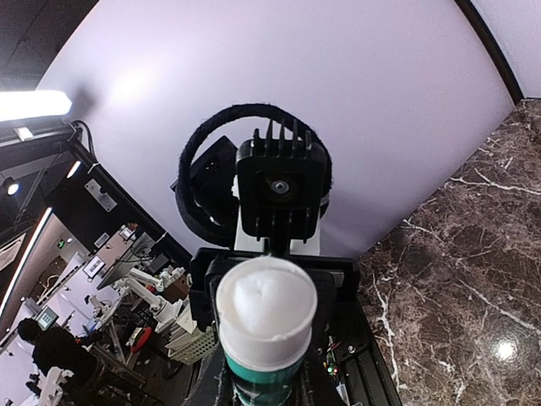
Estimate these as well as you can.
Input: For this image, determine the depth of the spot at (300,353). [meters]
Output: 0.064 meters
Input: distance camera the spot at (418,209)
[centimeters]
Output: 63.1 centimeters
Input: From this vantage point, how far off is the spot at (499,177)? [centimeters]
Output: 47.1 centimeters
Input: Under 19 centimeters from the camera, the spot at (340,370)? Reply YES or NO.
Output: NO
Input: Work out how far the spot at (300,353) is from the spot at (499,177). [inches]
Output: 25.4 inches
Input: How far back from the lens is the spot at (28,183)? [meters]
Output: 3.379 meters
